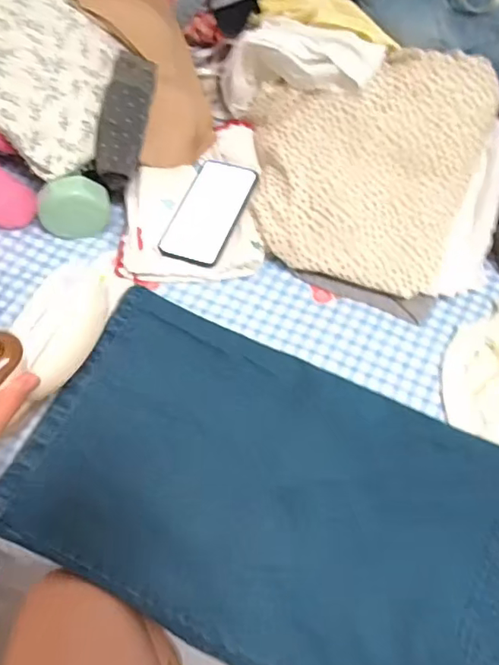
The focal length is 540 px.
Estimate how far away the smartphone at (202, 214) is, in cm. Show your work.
Edge pixels: (234, 164), (183, 261)
Actual size across the line of sight ≈ 14.2 cm
Size in pixels = sqrt((234 - 183)^2 + (261 - 164)^2) = 110 px
Distance from the camera = focal length * actual size / size in pixels = 540 * 14.2 / 110 = 69.7 cm
